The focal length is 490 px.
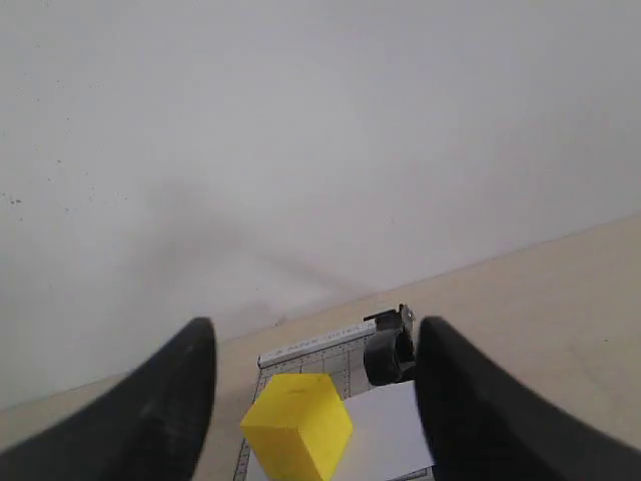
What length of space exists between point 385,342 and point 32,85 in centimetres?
59.4

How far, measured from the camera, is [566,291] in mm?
557

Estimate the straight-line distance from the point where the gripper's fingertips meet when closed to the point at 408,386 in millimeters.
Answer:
372

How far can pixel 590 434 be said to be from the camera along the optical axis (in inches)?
2.83

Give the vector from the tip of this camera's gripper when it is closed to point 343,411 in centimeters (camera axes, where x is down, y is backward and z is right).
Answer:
(13.5, -31.2, 2.1)

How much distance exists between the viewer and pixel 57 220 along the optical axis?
0.713 m

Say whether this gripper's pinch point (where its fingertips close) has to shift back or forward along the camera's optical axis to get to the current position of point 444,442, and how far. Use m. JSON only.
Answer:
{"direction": "back", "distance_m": 0.021}

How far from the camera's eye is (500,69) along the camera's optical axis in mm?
591

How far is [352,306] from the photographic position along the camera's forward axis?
28.24 inches

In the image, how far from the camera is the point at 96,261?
73.3 centimetres

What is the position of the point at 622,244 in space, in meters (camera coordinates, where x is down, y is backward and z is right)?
(0.029, -0.598, 0.364)

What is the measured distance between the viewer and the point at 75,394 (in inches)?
32.03

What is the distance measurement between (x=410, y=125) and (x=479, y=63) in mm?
106

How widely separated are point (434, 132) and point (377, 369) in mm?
418

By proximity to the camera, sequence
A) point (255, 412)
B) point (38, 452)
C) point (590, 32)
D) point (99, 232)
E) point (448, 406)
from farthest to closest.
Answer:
1. point (99, 232)
2. point (590, 32)
3. point (255, 412)
4. point (448, 406)
5. point (38, 452)

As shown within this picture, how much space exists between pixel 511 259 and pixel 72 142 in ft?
1.991

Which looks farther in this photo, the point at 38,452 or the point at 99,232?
the point at 99,232

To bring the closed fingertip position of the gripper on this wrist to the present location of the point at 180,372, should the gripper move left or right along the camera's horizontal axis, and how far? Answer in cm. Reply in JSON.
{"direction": "left", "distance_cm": 2.5}

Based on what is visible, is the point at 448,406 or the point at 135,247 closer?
the point at 448,406

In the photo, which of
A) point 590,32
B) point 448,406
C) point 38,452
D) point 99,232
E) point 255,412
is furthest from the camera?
point 99,232

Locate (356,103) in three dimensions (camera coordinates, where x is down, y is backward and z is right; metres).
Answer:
(-0.146, -0.618, 0.046)

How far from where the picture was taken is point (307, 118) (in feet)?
2.065

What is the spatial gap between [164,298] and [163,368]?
0.697m

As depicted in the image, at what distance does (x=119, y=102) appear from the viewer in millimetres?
642

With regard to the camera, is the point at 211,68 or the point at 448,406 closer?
the point at 448,406

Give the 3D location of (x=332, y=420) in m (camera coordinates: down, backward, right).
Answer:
(0.168, -0.417, 0.011)

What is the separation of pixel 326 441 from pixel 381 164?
0.356 meters
